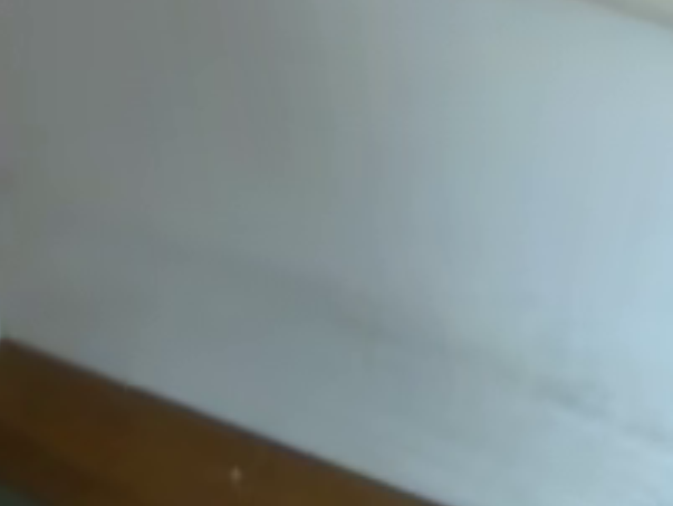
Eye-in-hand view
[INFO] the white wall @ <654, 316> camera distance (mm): 593
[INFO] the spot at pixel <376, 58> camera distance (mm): 595
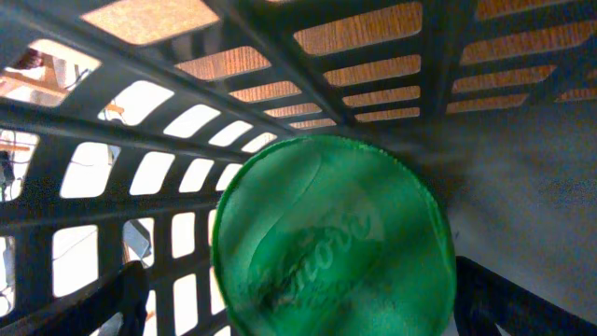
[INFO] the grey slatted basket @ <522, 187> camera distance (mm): 131
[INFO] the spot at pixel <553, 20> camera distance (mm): 61
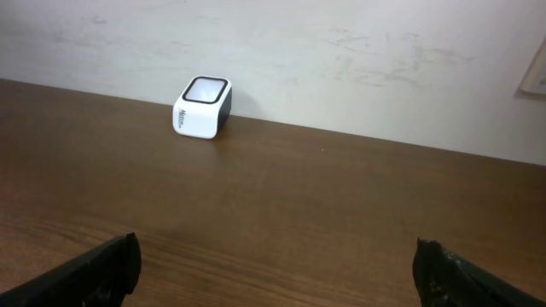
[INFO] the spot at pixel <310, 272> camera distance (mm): 291
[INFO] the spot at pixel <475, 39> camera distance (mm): 487
